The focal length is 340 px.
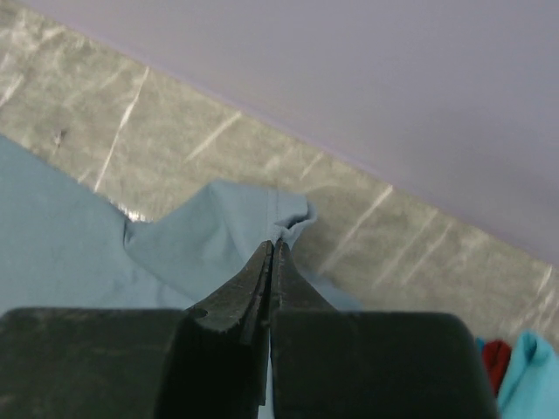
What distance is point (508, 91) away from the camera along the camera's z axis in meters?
0.233

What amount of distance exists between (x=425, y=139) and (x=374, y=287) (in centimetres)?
13.0

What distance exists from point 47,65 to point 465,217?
39.2cm

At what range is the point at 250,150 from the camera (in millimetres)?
300

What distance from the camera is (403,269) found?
29.3cm

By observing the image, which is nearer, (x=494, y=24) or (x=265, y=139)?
(x=494, y=24)

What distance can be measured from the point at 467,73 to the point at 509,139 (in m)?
0.061

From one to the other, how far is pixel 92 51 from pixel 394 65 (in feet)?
0.856

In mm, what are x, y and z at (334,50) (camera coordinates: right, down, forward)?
(37, -121, 263)

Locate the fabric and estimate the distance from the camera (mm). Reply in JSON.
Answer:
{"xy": [210, 227], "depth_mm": 275}

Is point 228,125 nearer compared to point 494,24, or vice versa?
point 494,24

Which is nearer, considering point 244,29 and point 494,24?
point 494,24

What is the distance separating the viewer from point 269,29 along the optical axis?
27.2 cm

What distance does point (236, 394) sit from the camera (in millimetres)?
62

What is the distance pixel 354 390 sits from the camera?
0.029 metres

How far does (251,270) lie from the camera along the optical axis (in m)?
0.109

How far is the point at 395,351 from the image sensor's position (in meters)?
0.032

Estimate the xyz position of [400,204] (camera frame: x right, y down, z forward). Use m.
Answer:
(0.101, -0.003, 0.303)
